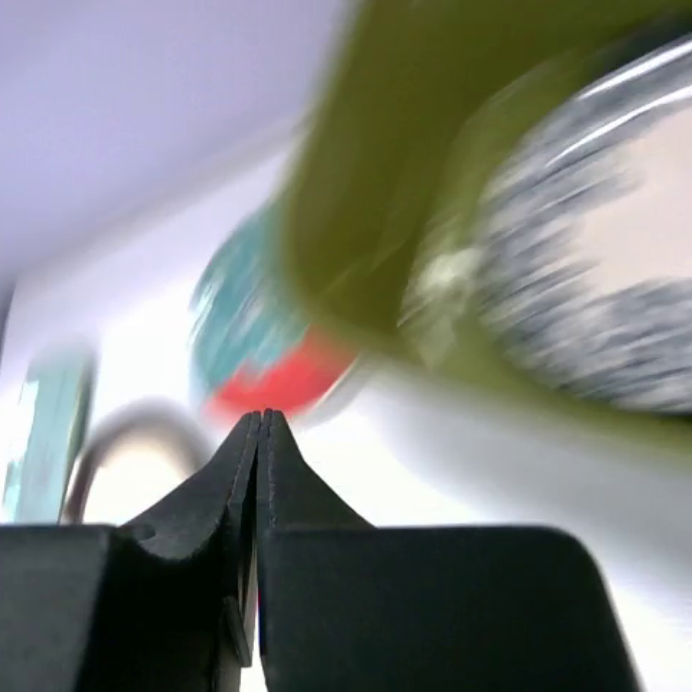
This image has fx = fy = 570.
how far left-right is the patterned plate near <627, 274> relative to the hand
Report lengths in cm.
Right 17.9 centimeters

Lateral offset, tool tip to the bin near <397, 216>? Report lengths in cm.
Right 7.6 centimeters

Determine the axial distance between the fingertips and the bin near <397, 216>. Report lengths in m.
0.205 meters

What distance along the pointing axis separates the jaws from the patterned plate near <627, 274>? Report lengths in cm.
12.9 centimeters

